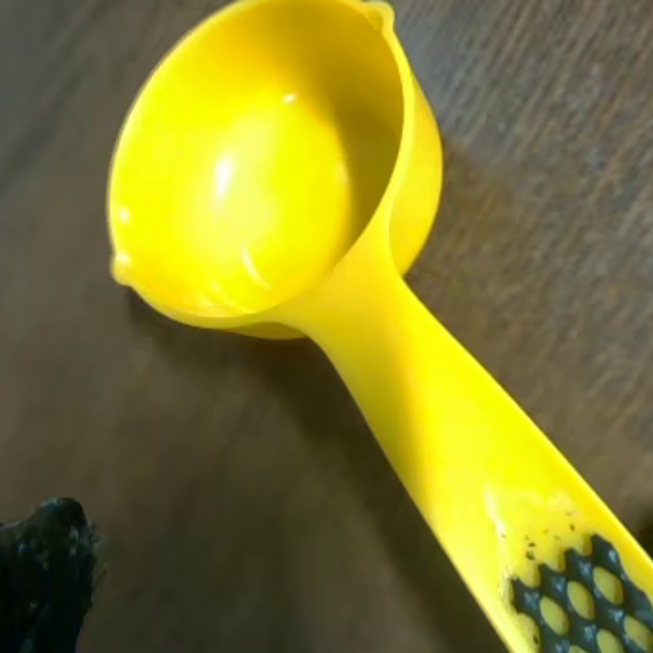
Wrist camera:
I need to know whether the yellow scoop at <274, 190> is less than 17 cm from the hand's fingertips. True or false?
true
